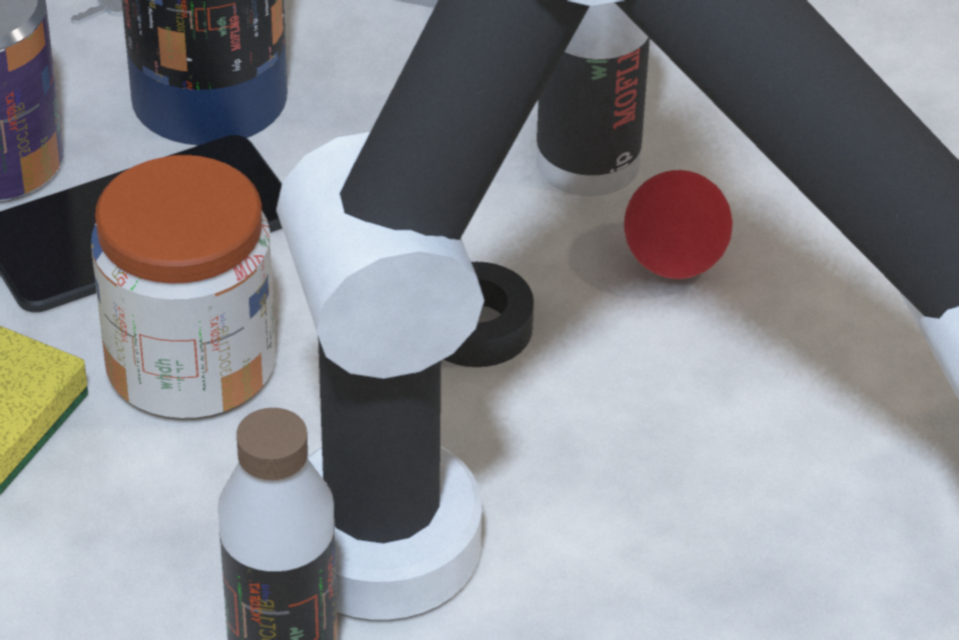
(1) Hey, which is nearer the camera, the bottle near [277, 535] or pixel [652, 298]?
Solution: the bottle near [277, 535]
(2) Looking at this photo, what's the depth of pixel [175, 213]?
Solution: 1.31 m
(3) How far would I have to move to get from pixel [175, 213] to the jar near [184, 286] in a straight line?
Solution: 0.04 m
